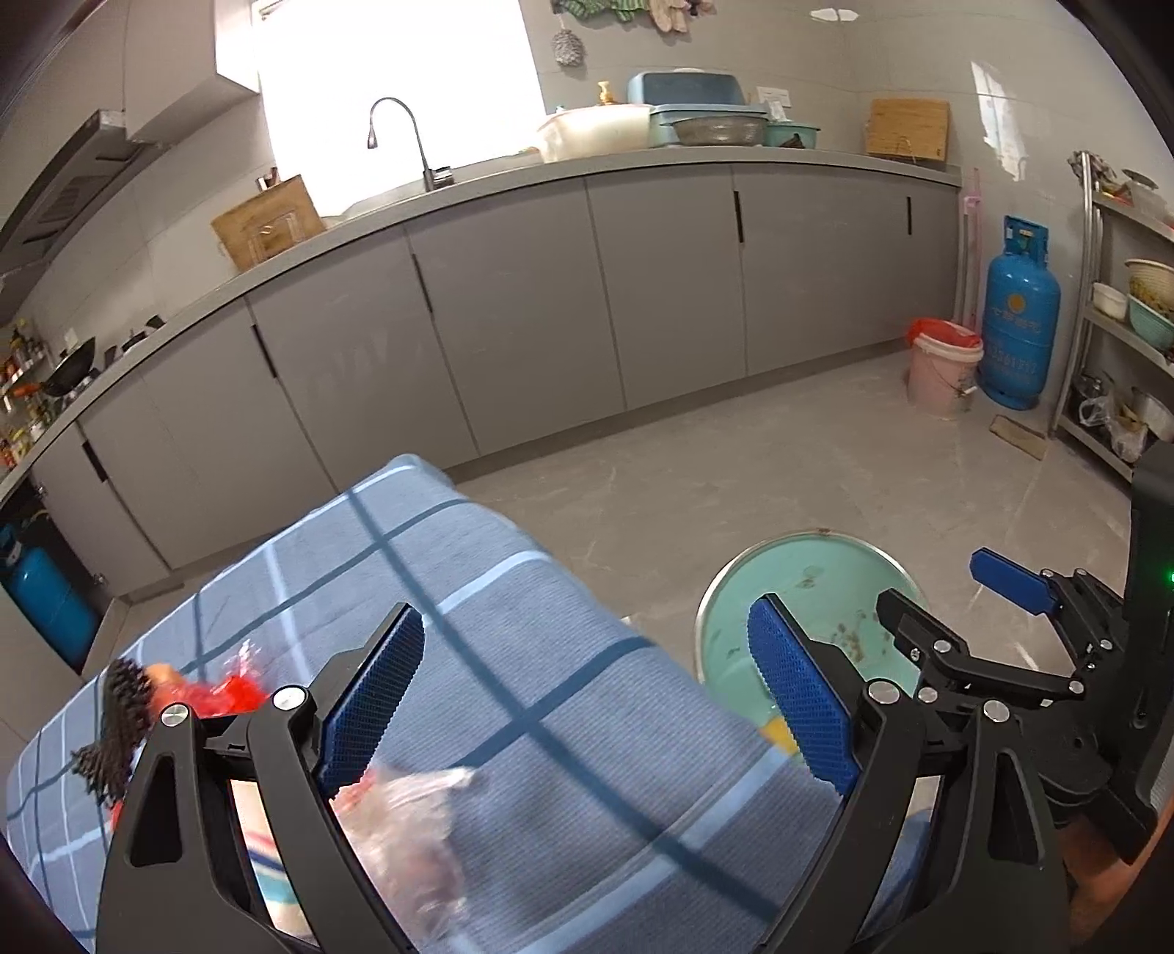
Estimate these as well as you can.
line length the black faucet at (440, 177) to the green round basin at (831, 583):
146 centimeters
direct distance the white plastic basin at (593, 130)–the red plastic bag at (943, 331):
118 centimeters
